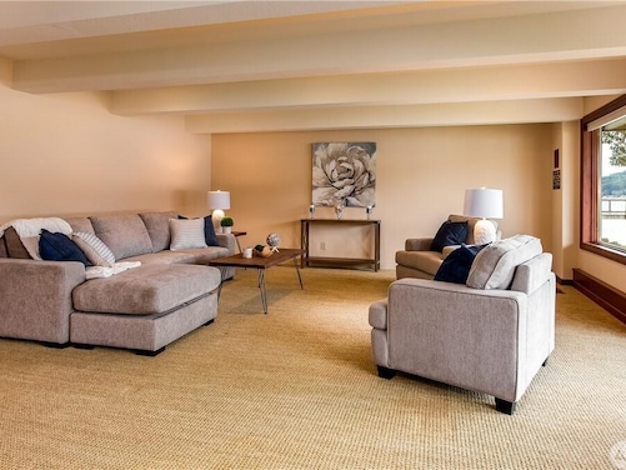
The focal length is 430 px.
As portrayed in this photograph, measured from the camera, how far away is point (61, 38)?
2.84 m

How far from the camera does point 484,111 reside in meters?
5.37

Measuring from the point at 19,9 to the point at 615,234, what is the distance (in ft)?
18.2

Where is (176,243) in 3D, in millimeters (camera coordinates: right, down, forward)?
(-1705, 102, 5496)

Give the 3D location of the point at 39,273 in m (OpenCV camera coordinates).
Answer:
(-2.00, 0.28, 3.23)

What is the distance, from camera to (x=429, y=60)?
127 inches

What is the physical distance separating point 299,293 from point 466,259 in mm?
2787

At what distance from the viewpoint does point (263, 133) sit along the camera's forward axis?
287 inches

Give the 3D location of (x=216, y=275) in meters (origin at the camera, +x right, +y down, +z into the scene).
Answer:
(-0.86, 0.37, 3.93)

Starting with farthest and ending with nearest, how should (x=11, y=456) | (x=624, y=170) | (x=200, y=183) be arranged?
(x=200, y=183) > (x=624, y=170) > (x=11, y=456)

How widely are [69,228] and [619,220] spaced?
5600 millimetres

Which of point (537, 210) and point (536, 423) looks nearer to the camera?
point (536, 423)

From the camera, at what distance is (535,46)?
9.82 feet

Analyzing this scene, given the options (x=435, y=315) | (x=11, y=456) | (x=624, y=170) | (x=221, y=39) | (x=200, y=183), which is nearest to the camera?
(x=11, y=456)

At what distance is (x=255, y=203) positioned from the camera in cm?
741

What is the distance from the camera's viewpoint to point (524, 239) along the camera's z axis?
2737mm

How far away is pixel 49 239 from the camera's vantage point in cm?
352

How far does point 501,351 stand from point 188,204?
19.2 ft

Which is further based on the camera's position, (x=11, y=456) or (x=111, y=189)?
(x=111, y=189)

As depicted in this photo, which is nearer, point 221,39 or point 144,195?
point 221,39

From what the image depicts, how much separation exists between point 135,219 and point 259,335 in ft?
8.58

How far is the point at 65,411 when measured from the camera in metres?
2.28

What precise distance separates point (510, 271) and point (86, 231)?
3.97 metres
